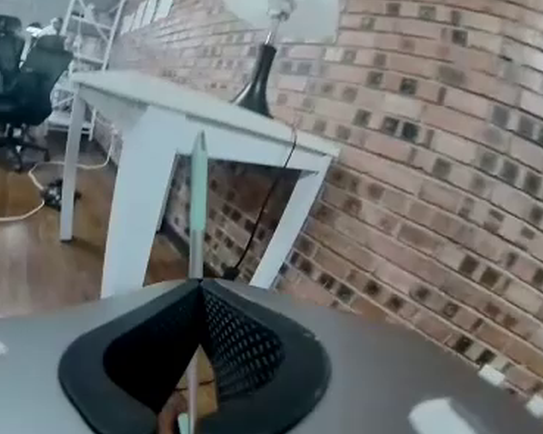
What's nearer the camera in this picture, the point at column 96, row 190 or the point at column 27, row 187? the point at column 27, row 187
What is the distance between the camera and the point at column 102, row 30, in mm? 1454 mm
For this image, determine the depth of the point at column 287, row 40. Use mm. 685 mm
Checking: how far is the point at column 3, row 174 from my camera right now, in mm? 769 mm
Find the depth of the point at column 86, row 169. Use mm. 1396 mm
